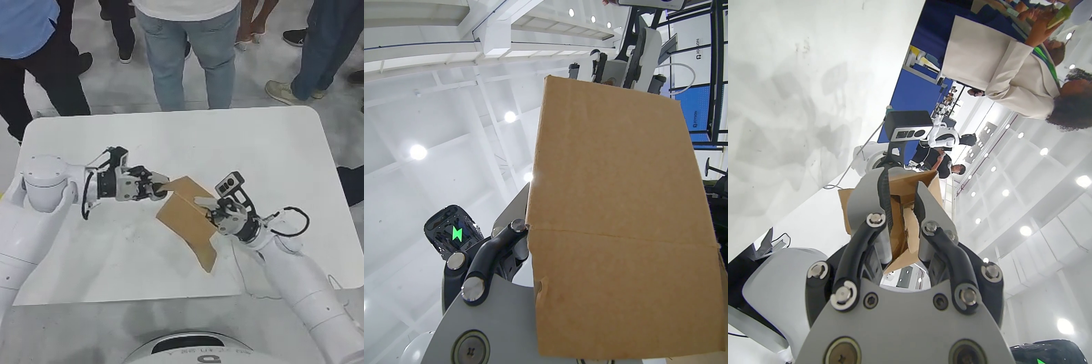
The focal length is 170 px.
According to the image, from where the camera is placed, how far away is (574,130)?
0.075 metres

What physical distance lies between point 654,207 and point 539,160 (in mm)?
50

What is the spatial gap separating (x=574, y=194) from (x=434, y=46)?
11.466 ft

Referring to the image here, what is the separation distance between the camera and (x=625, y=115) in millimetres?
80

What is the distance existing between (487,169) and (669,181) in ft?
11.836

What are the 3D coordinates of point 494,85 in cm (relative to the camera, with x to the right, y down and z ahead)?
(-111.2, -202.4, 331.1)

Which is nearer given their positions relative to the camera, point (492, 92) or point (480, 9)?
point (480, 9)

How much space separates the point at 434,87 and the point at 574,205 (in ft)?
12.067

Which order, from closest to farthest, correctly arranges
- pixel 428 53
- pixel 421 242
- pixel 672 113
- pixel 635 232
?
1. pixel 635 232
2. pixel 672 113
3. pixel 428 53
4. pixel 421 242

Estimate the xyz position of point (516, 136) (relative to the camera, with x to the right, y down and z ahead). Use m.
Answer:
(-0.728, -1.015, 3.672)

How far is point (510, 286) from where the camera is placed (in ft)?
0.201

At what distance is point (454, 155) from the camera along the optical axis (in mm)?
3036

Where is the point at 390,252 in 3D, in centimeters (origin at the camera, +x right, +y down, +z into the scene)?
(-271.7, 121.8, 266.1)

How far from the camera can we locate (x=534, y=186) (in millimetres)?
65

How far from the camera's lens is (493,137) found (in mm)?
3338

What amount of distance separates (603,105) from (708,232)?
0.070m

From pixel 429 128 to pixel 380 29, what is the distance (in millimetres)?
1567

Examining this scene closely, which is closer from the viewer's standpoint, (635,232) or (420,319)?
(635,232)

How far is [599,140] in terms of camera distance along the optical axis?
0.241 ft

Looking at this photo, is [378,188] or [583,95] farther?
[378,188]

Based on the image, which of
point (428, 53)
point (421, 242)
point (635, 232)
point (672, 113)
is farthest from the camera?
point (421, 242)

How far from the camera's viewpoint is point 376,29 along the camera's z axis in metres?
1.927

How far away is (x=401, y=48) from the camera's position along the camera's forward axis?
2016 millimetres
